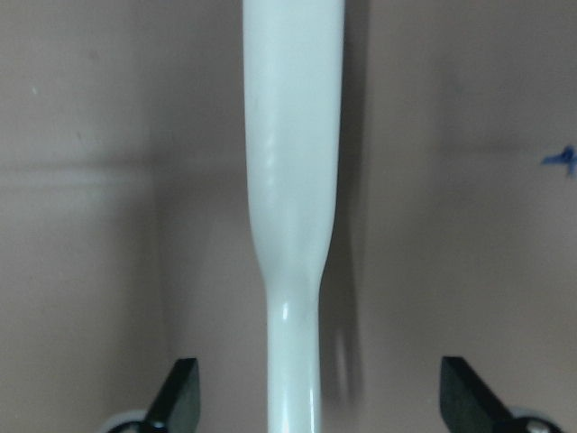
### The brush handle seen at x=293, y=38: nearer than 5.9 cm to the end effector's fingertips? Write 1 for yes and 0 for no.
0

